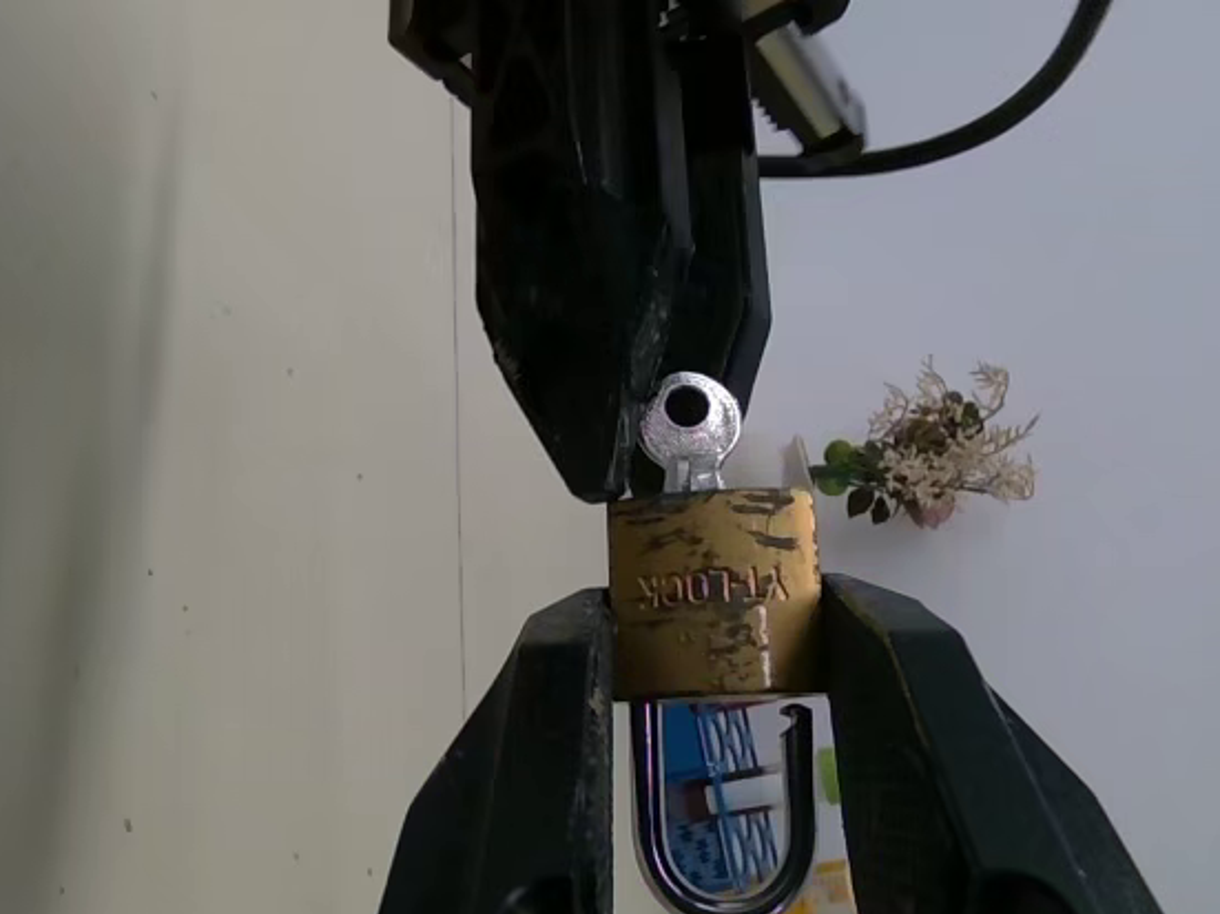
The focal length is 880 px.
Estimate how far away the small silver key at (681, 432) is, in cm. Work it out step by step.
Real span ~ 1.2 cm
Edge pixels: (640, 432), (740, 432)
Span in pixels = 740 - 640 = 100 px
Distance from the camera = focal length * real span / span in pixels = 880 * 1.2 / 100 = 10.6 cm
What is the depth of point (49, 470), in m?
0.210
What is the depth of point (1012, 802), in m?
0.063
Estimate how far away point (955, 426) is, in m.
0.725
